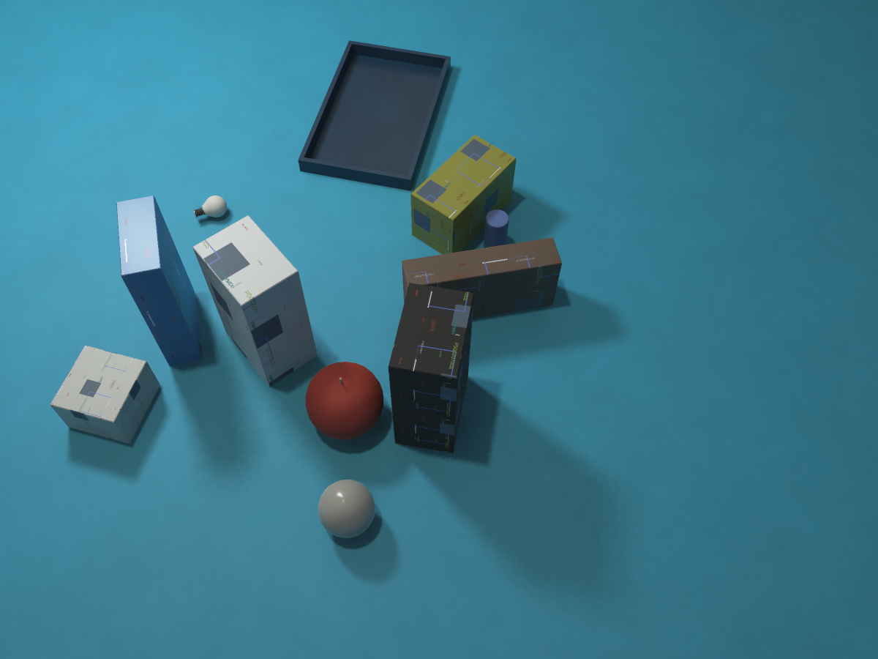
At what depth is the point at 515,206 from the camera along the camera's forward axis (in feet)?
3.546

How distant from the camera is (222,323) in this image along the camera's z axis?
0.955m

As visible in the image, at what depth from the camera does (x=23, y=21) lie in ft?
4.149

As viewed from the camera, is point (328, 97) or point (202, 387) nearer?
point (202, 387)

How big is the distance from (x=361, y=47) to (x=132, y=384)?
0.609 m

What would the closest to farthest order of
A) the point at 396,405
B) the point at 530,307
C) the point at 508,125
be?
1. the point at 396,405
2. the point at 530,307
3. the point at 508,125

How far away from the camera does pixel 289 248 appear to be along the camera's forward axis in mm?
1042

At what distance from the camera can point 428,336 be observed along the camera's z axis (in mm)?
779

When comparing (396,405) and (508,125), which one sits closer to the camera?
(396,405)

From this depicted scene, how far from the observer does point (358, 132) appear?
45.01 inches

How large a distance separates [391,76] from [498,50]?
0.167m

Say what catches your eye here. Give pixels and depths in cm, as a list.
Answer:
- box (493,275): 92.2 cm

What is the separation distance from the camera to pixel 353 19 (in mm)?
1273

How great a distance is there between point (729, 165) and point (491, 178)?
0.349 m

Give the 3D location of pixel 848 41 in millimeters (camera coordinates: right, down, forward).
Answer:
(611, -430, 1254)

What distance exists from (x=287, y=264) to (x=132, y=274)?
0.482ft

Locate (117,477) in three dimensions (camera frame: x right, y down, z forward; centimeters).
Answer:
(-33.7, 15.5, 88.1)

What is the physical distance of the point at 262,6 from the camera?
1.287 m
